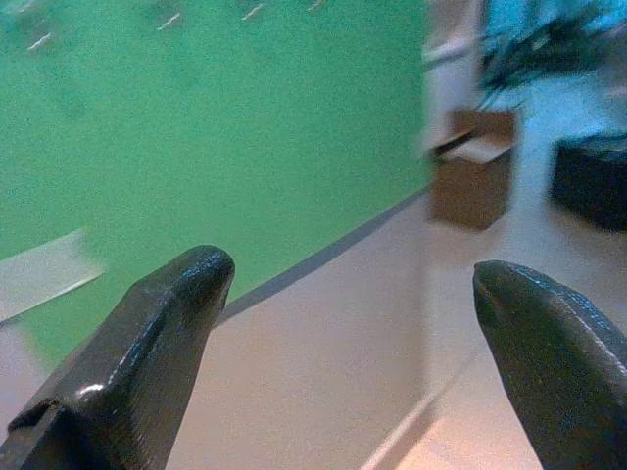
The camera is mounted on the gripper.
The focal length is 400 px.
the spot at (320, 23) distance from viewpoint - 0.421 m
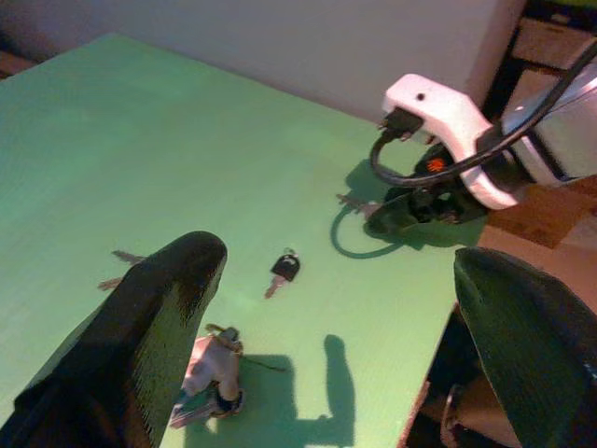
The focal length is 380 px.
the spot at (528, 175) distance from viewpoint - 0.236 m
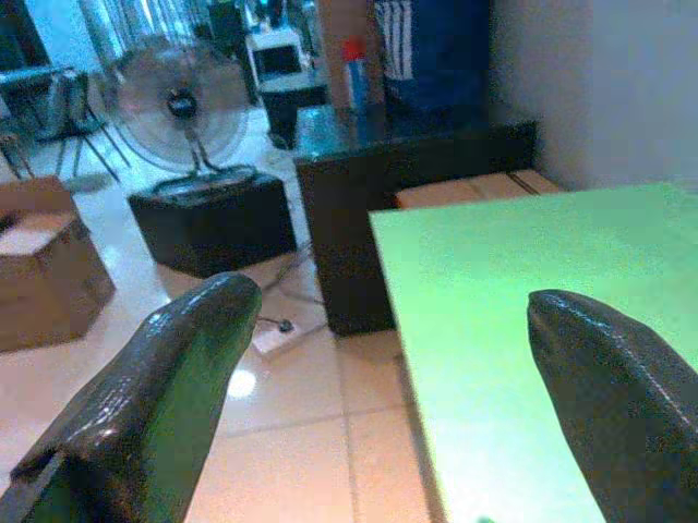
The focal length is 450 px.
the spot at (508, 257) distance from viewpoint - 0.522 m
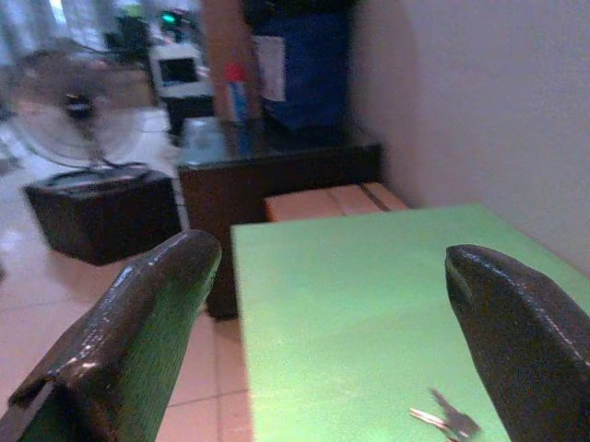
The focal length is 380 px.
the spot at (561, 318) distance from viewpoint - 0.066 m
